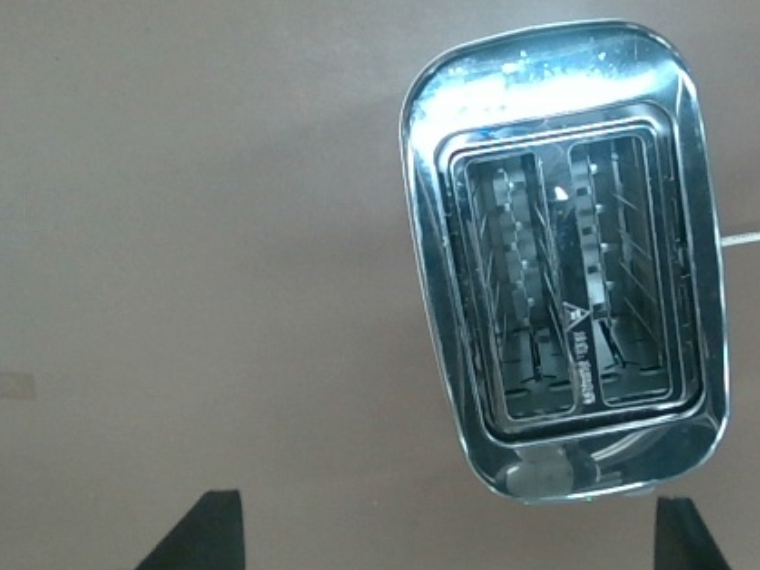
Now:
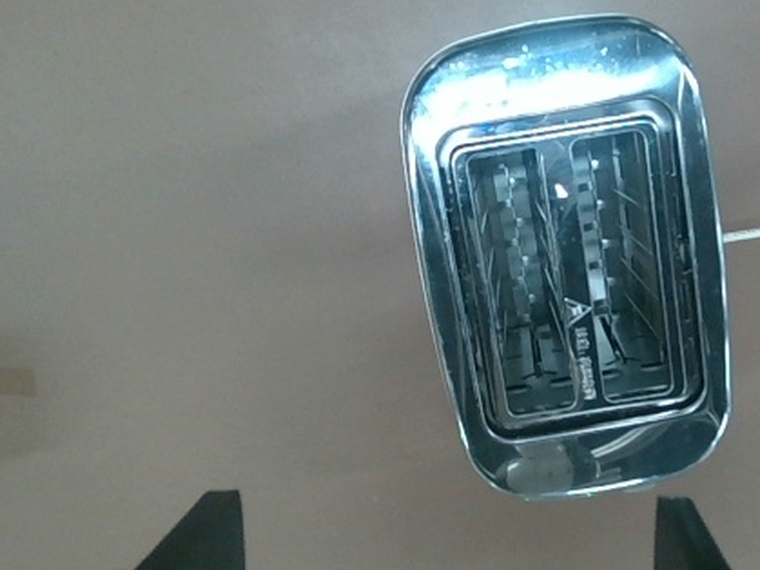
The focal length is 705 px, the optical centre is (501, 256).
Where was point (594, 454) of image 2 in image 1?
[593, 458]
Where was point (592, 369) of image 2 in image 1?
[591, 373]
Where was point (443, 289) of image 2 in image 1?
[442, 293]
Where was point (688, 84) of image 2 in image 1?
[686, 88]
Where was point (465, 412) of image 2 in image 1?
[464, 417]
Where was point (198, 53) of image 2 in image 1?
[198, 58]
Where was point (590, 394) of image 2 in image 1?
[589, 398]
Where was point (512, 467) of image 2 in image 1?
[511, 471]
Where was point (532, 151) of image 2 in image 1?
[531, 155]
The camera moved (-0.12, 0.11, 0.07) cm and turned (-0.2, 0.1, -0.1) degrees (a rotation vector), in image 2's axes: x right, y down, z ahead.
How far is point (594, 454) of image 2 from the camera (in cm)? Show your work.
Match in image 1: (593, 458)
Lens distortion: small
With the camera's turn undone = (593, 458) rotated by (0.2, -0.1, 0.1) degrees = (591, 455)
Shift in x = 591 - 594 = -3 px, too small to triangulate
Estimated depth ~ 37.7 cm
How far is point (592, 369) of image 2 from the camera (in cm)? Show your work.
Match in image 1: (591, 373)
Lens distortion: small
With the camera's turn undone = (591, 373) rotated by (0.2, -0.1, 0.1) degrees = (589, 371)
Shift in x = 589 - 592 = -3 px, too small to triangulate
Estimated depth ~ 37.9 cm
